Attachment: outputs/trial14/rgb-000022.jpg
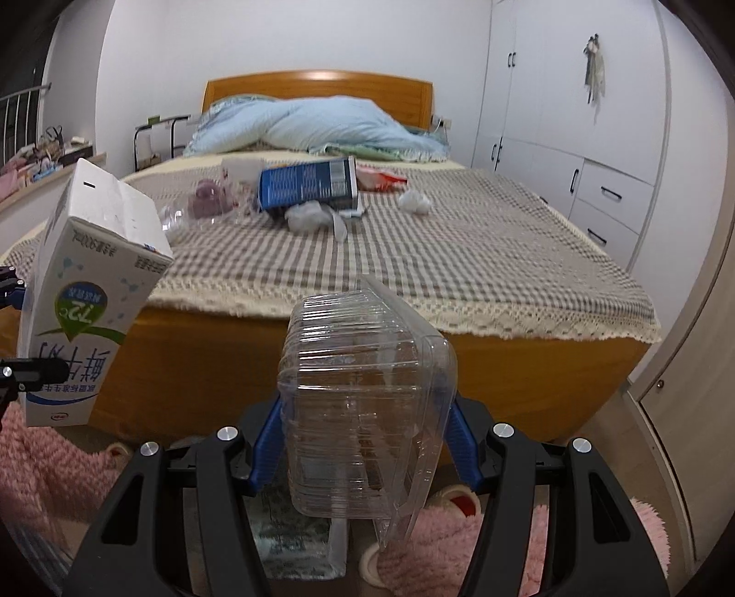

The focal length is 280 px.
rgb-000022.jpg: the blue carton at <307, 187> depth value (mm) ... 348
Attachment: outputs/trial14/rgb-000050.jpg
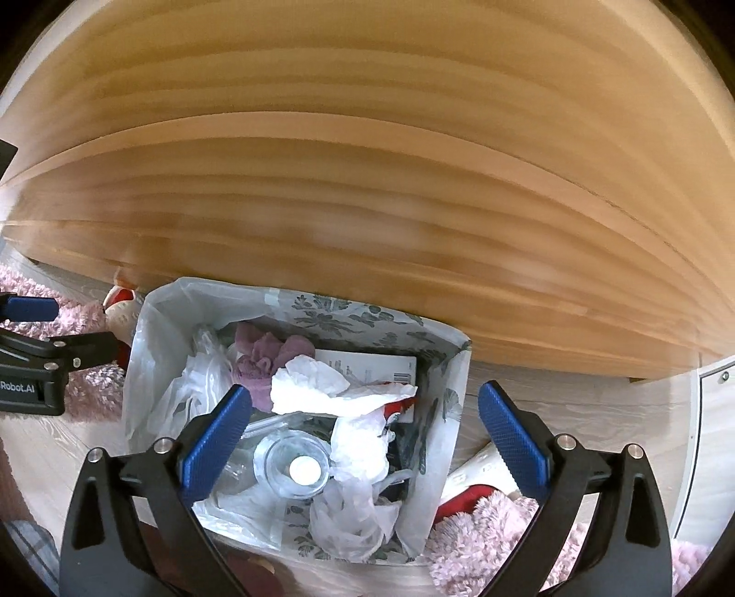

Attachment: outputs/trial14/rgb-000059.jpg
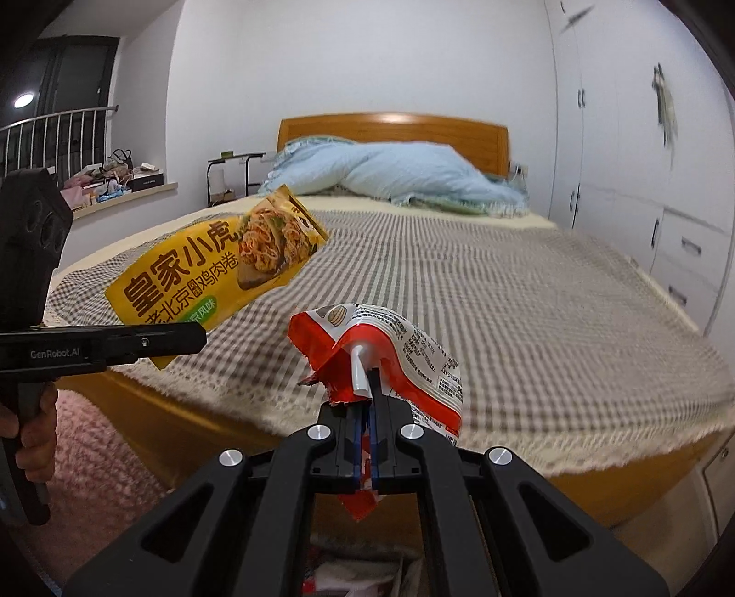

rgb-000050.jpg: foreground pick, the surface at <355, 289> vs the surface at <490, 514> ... surface at <355, 289>
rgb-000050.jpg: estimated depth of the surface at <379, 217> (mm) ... 111
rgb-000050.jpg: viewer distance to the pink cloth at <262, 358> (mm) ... 231
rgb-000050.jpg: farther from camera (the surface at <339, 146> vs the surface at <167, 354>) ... surface at <167, 354>
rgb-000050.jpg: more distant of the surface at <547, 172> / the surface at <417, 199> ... surface at <417, 199>
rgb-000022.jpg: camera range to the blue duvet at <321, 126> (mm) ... 1129
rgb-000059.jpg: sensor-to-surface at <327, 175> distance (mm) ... 1444
